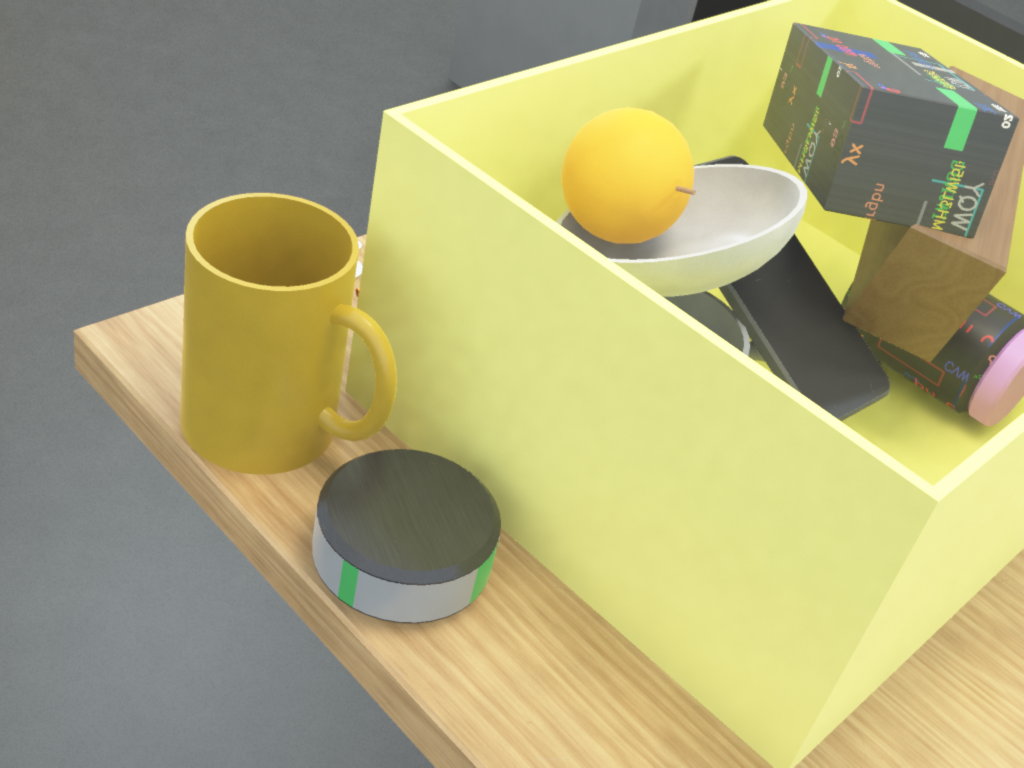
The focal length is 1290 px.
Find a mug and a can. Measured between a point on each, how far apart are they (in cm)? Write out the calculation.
Mug: pixel (273, 335), depth ≈ 58.2 cm
Can: pixel (405, 535), depth ≈ 57.6 cm
Difference in the image plane ≈ 10.8 cm
Depth difference = 58.2 − 57.6 = 0.6 cm
Straight-line distance = √(difference in the image plane² + depth difference²) = √(10.8² + 0.6²) = 10.8 cm
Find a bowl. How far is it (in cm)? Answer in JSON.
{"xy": [710, 225], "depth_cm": 65.0}
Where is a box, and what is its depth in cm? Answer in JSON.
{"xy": [886, 131], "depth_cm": 61.5}
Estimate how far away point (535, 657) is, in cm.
58.2
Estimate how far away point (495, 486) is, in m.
0.631
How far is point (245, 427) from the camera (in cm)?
61.7
